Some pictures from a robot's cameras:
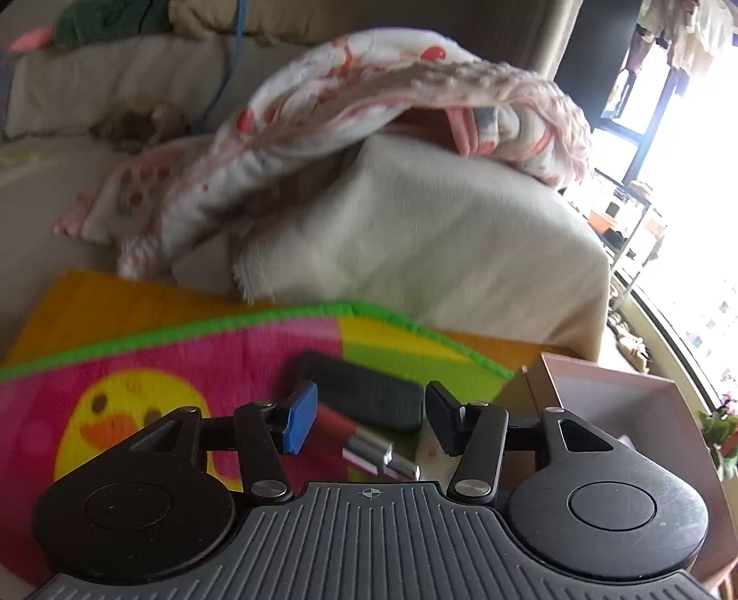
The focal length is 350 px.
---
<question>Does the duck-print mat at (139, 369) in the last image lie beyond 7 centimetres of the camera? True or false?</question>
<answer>True.</answer>
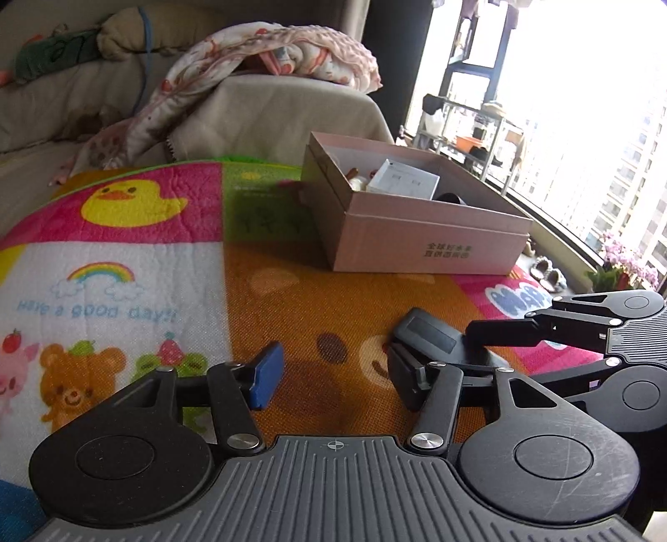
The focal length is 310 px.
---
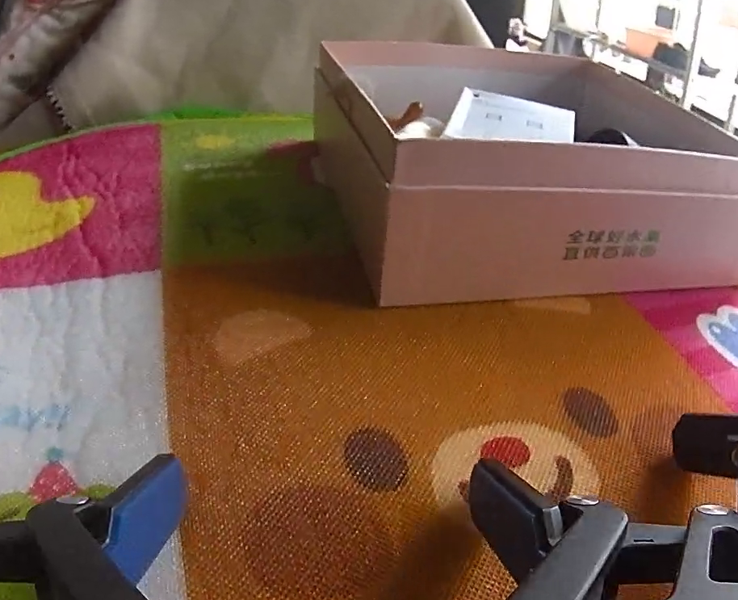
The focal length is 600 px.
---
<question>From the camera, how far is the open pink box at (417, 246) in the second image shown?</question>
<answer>About 24.6 centimetres.</answer>
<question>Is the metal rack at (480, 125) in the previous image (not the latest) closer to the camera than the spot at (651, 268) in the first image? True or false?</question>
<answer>False.</answer>
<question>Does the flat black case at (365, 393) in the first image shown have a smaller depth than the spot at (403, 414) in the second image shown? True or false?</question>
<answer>False.</answer>
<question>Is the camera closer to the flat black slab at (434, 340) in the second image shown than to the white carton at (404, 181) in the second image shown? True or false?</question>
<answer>True.</answer>
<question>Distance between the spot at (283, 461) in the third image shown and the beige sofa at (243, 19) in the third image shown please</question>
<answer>About 37.1 centimetres.</answer>
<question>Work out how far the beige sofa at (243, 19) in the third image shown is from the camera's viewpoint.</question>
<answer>About 42.2 centimetres.</answer>
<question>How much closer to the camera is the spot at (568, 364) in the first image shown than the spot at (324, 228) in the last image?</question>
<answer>9.7 centimetres.</answer>
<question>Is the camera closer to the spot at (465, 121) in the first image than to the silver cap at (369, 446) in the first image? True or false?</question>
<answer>False.</answer>
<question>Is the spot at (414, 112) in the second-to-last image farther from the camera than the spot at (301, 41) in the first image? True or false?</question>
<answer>True.</answer>
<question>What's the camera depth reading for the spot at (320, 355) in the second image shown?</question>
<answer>About 17.6 centimetres.</answer>
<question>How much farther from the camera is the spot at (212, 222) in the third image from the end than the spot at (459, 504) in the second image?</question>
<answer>23.2 centimetres.</answer>
